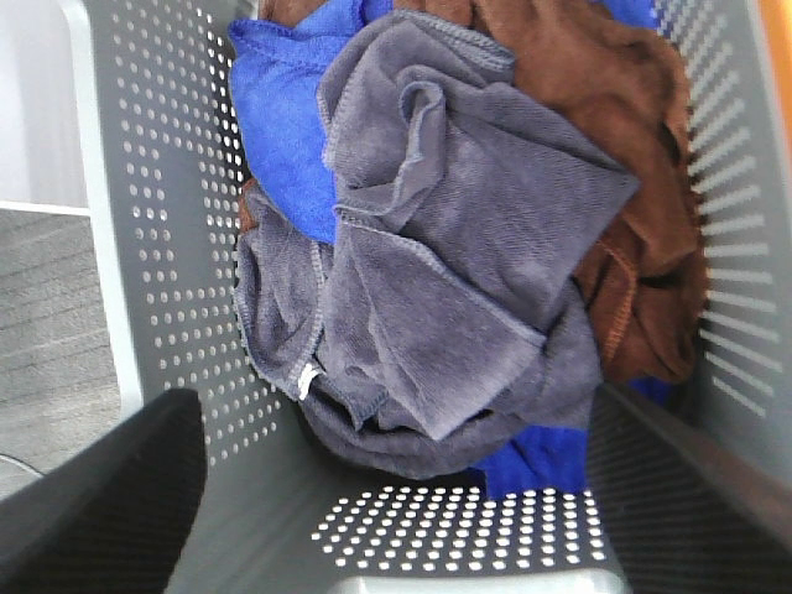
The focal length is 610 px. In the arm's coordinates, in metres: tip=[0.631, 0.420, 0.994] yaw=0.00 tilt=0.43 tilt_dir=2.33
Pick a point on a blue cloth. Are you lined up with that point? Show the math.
Blue cloth: at (281, 62)
Going straight down, the gripper lands at: (489, 327)
Offset right in the image ≈ -0.123 m
Offset up in the image ≈ 0.133 m
Image right, in the arm's axes = (cos(yaw), sin(yaw)) = (cos(0.00), sin(0.00)) = (1.000, 0.000)
Image up, in the arm's axes = (-sin(yaw), cos(yaw)) = (0.000, 1.000)
Move = offset right × image right + offset up × image up = -0.123 × (1.000, 0.000) + 0.133 × (0.000, 1.000) = (-0.123, 0.133) m
Goal = tip + move = (0.631, 0.420) + (-0.123, 0.133) = (0.508, 0.553) m
Distance to move = √((-0.123)² + 0.133²) = 0.181 m
Lined up (within 0.02 m)? 0.181 ≥ 0.02, so no
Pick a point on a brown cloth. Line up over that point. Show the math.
Brown cloth: at (611, 74)
Going straight down, the gripper lands at: (489, 327)
Offset right in the image ≈ 0.047 m
Offset up in the image ≈ 0.112 m
Image right, in the arm's axes = (cos(yaw), sin(yaw)) = (cos(0.00), sin(0.00)) = (1.000, 0.000)
Image up, in the arm's axes = (-sin(yaw), cos(yaw)) = (0.000, 1.000)
Move = offset right × image right + offset up × image up = 0.047 × (1.000, 0.000) + 0.112 × (0.000, 1.000) = (0.047, 0.112) m
Goal = tip + move = (0.631, 0.420) + (0.047, 0.112) = (0.678, 0.532) m
Distance to move = √(0.047² + 0.112²) = 0.121 m
Lined up to begin with (within 0.02 m)? 0.121 ≥ 0.02, so no
